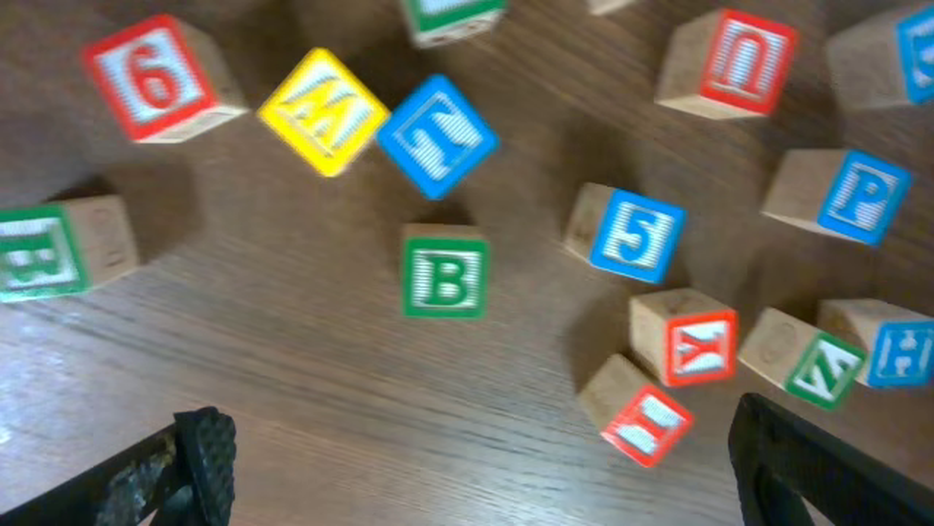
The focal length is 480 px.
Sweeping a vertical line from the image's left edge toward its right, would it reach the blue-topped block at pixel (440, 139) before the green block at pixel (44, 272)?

no

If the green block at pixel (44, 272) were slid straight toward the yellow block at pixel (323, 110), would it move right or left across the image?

right

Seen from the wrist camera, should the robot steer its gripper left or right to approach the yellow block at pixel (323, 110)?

left

